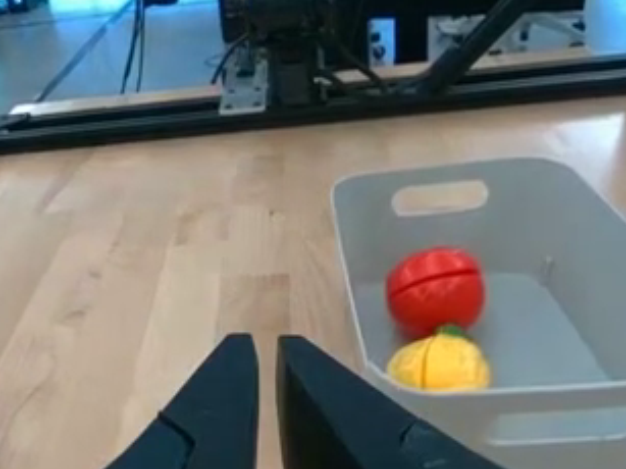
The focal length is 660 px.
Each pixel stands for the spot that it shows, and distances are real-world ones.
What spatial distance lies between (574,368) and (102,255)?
335 millimetres

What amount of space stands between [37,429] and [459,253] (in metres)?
0.260

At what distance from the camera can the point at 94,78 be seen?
3307 mm

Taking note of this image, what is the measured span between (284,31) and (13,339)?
0.415 meters

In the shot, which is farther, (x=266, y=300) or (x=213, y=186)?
(x=213, y=186)

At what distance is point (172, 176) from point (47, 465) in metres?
0.345

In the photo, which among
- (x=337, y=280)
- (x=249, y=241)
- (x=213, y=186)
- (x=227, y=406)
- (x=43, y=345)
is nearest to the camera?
(x=227, y=406)

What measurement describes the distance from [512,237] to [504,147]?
0.206 m

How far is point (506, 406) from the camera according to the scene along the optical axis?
261 mm

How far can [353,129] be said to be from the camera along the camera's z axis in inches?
27.17

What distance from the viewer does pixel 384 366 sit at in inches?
15.06

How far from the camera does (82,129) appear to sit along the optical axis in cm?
71.2

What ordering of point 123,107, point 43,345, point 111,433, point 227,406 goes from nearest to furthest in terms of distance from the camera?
point 227,406 → point 111,433 → point 43,345 → point 123,107

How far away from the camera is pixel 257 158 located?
2.128ft

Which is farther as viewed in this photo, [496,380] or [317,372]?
[496,380]

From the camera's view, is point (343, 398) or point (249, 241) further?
point (249, 241)

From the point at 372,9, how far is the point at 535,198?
68.2 centimetres

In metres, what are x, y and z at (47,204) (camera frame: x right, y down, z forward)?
(-0.249, -0.028, 0.591)

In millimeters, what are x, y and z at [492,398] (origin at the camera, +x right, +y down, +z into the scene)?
(66, 62, 260)

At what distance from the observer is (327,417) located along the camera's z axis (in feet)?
0.252

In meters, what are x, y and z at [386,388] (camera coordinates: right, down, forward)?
(0.028, 0.062, 0.272)

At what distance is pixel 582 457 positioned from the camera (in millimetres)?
277

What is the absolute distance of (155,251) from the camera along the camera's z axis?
0.507m
